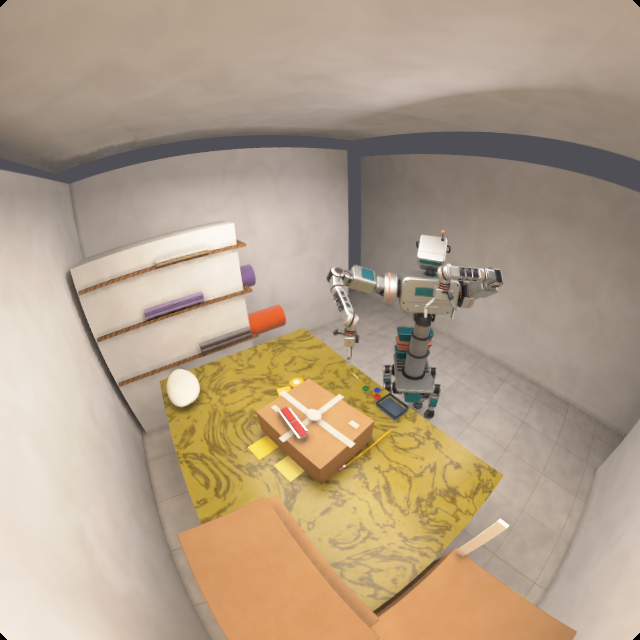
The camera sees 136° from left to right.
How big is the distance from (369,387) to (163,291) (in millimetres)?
1655

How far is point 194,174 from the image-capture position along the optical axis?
214.2 centimetres

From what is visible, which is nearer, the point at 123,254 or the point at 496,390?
the point at 123,254

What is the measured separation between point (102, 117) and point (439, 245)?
2.214 metres

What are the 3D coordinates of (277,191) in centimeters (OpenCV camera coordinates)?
(-46.8, -141.5, 271.4)

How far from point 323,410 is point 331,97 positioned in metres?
2.025

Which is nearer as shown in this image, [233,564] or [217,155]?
[233,564]

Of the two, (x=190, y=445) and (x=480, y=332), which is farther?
(x=480, y=332)

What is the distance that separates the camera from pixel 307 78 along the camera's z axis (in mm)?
1085

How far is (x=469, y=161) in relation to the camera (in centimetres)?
239.0

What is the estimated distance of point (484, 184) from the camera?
2.363 m

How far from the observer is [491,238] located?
2544mm

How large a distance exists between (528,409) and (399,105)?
311.6 centimetres

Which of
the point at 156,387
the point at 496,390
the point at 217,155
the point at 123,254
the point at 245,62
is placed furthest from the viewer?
the point at 496,390

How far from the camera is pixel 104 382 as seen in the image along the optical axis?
5.418 feet

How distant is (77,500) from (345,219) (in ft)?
12.255

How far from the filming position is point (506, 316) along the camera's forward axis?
2664mm

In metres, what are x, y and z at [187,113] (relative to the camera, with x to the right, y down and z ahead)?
(-0.949, -1.479, 1.365)

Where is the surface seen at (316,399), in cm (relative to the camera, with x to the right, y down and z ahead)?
(-1.9, 42.5, 139.8)

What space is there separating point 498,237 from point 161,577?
4.107 m

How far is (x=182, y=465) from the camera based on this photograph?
115.5 cm

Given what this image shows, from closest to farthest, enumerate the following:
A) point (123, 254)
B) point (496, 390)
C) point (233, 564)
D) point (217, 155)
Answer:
point (233, 564)
point (123, 254)
point (217, 155)
point (496, 390)

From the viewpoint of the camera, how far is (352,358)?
3180mm
